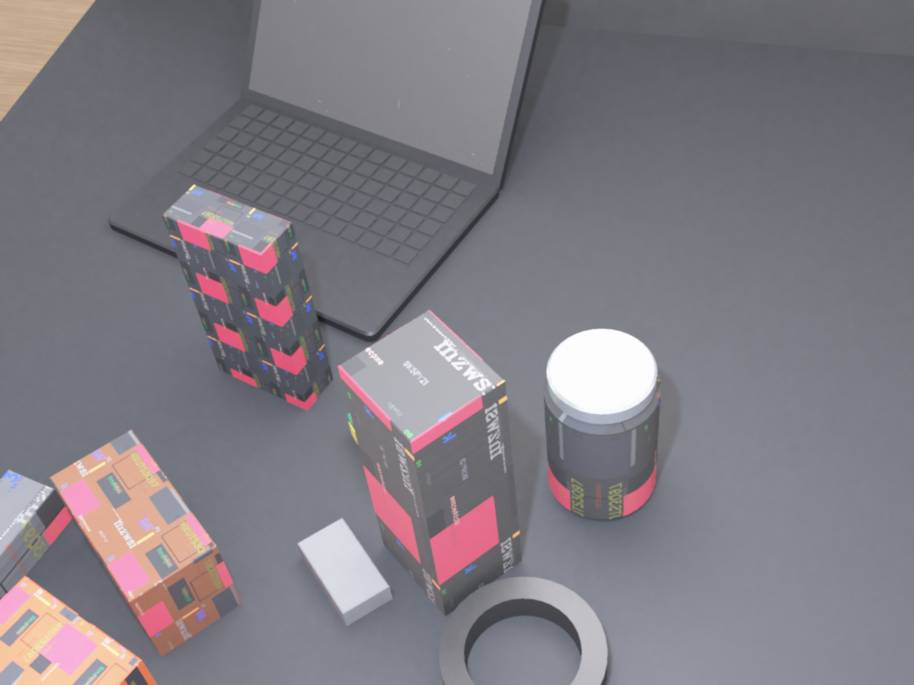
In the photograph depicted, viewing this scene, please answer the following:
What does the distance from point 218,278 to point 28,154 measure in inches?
16.78

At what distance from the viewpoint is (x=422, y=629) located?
82.8 cm

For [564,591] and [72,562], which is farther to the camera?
[72,562]

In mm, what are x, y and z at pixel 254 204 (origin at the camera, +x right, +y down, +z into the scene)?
(-184, -126, 1108)

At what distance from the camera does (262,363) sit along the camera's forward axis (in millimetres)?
945

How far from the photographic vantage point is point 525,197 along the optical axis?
3.607 feet

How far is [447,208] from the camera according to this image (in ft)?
3.549

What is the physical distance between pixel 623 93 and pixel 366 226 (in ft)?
0.979

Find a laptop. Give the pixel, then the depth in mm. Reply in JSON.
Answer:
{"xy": [362, 141], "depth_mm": 1153}

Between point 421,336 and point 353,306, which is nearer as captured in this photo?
point 421,336

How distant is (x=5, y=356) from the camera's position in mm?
1028

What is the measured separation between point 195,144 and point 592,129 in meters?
0.379

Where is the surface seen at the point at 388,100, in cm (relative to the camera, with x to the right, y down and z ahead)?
(-6.3, -22.4, 112.9)

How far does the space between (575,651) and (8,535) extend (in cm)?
40.4

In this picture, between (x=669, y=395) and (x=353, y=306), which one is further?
(x=353, y=306)

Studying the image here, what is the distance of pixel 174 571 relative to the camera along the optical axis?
30.92 inches

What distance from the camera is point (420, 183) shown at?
3.624 ft

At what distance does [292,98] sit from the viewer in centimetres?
118.3
